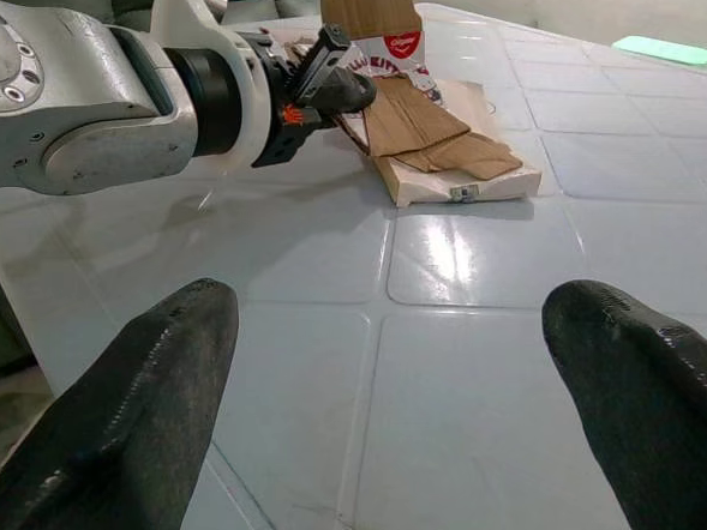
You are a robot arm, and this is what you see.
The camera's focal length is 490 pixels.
the cardboard at (430, 132) range from camera	0.322 m
measured depth of the surface at (474, 198)	0.296 m
farther from lens, the surface at (125, 178) or the surface at (321, 511)	the surface at (125, 178)
